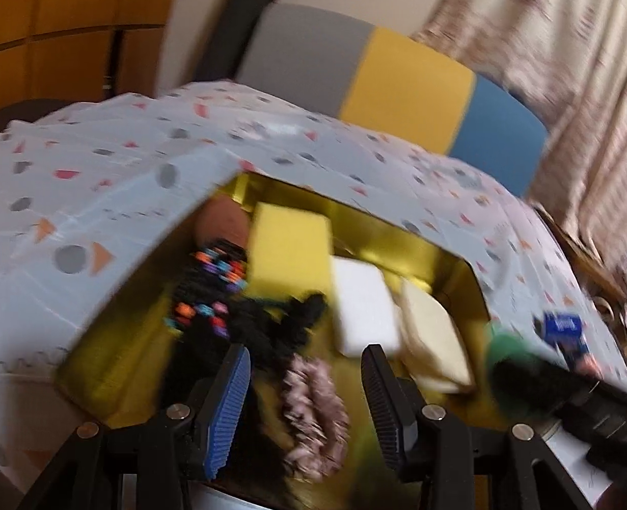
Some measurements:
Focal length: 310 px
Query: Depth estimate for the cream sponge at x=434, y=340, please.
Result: 23.2 centimeters.
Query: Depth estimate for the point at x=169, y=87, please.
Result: 120.7 centimeters.
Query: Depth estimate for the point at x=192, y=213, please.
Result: 22.8 centimeters.
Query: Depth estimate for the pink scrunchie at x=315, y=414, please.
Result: 17.1 centimeters.
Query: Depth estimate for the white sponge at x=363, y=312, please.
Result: 24.0 centimeters.
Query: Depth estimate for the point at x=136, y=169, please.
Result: 32.2 centimeters.
